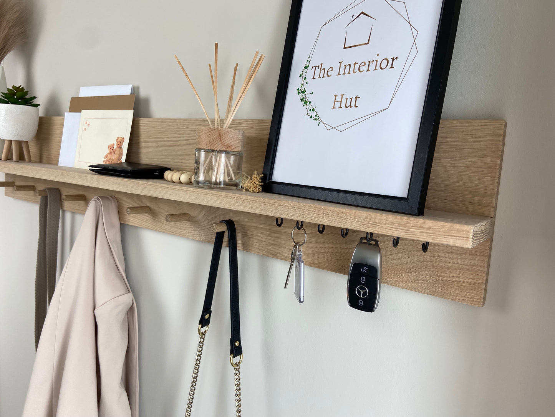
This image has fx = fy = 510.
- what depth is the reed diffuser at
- 68.2cm
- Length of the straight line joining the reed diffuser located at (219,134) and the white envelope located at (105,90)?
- 37.1cm
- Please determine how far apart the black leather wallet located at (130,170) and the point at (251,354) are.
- 34.4cm
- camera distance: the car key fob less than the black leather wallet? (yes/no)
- Yes
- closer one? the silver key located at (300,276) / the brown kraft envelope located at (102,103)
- The silver key
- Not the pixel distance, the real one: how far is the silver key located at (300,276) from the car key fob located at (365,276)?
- 8.4cm
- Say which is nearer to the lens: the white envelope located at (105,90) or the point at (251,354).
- The point at (251,354)
